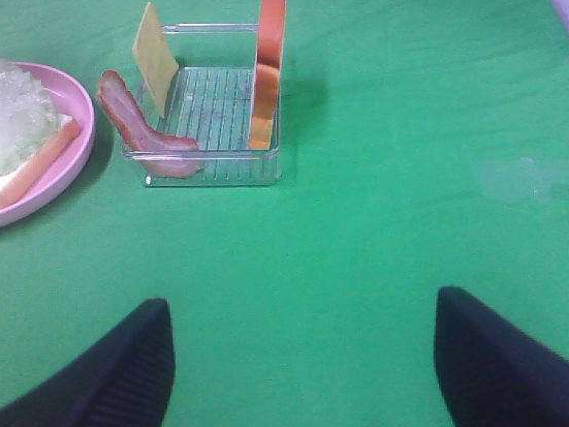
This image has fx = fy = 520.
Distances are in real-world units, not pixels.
Input: What is the Euclidean distance between point (101, 48) and point (440, 312)?
Output: 56.8 centimeters.
Input: Tell which is farther away: point (440, 312) or point (135, 26).
Output: Point (135, 26).
Input: Please give distance of point (519, 347) from point (1, 141).
Output: 46.9 centimeters.
